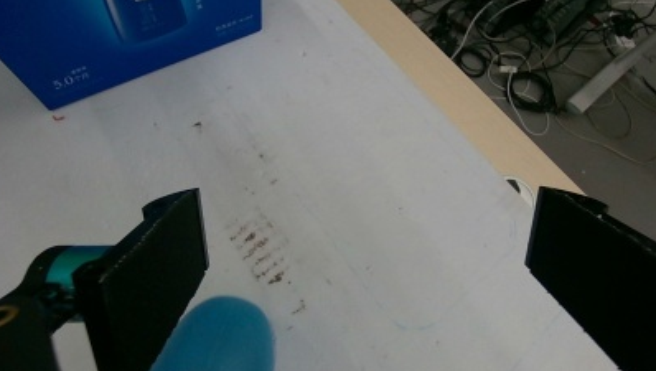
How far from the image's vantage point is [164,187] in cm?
34.0

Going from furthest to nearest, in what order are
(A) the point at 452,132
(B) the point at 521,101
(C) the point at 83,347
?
(B) the point at 521,101, (A) the point at 452,132, (C) the point at 83,347

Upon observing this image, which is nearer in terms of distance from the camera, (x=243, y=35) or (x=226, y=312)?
(x=226, y=312)

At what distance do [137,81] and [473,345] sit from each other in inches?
16.79

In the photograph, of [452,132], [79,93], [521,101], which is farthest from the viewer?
[521,101]

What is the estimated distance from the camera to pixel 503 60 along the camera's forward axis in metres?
1.470

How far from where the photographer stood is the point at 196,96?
1.264 ft

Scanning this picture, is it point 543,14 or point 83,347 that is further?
point 543,14

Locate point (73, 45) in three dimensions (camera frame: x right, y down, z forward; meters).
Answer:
(-0.226, -0.125, 0.314)

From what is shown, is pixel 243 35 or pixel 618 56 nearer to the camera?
pixel 243 35

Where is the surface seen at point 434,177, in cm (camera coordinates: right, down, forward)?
(11.5, -0.9, 38.7)

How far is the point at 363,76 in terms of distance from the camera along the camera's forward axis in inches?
16.95

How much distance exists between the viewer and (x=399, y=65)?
45.5cm

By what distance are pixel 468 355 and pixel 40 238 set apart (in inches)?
15.27

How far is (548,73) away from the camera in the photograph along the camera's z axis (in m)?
1.488

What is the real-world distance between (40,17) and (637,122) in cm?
191.8

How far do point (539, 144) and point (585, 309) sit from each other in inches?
58.75

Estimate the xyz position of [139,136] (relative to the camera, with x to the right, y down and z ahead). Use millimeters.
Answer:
(-189, -50, 357)

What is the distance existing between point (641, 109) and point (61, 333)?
79.08 inches

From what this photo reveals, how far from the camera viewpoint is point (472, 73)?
1.419 m

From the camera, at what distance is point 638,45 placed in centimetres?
136.3

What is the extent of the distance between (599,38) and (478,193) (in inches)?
70.08

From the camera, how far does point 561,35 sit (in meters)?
1.458
